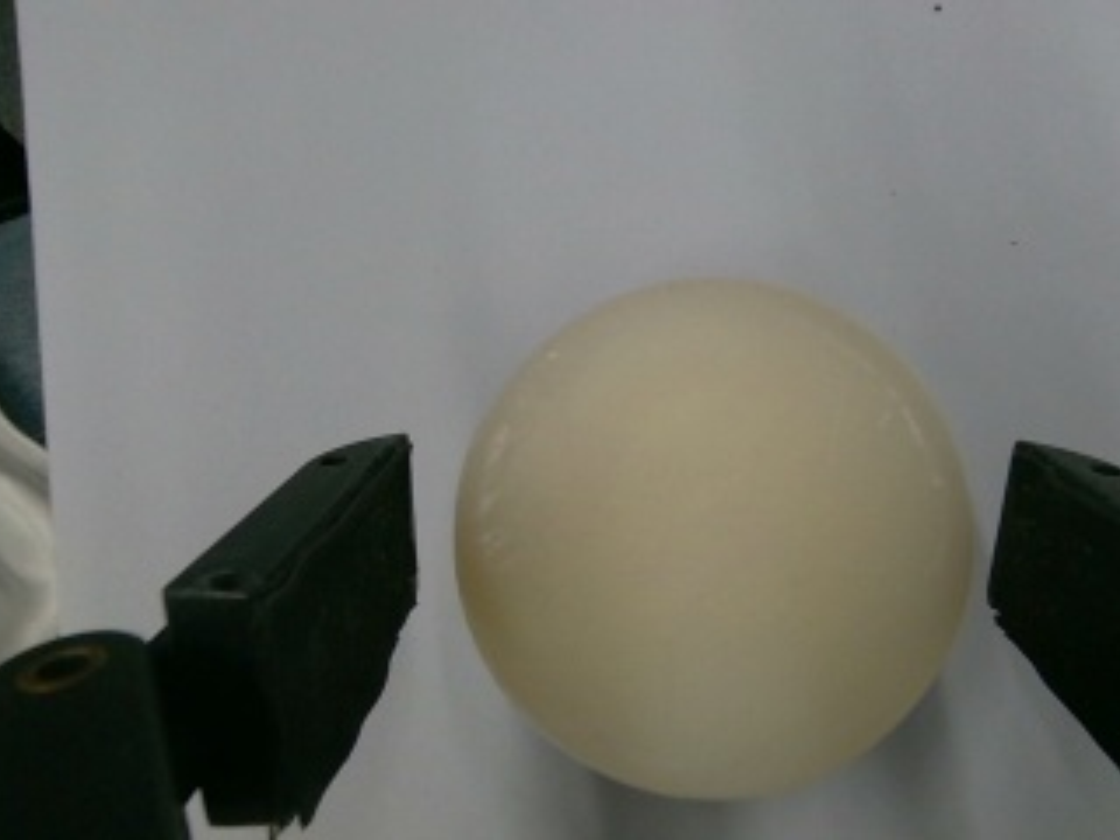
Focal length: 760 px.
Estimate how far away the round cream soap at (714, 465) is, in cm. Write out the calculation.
Real size ≈ 6.0 cm
Opposite edges: (714, 281), (714, 796)
Size in pixels = 796 - 281 = 515 px
Depth = focal length · real size / size in pixels = 760 · 6.0 / 515 = 8.9 cm
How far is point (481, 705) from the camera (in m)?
0.122
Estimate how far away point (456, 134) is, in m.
0.139
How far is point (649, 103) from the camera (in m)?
0.138
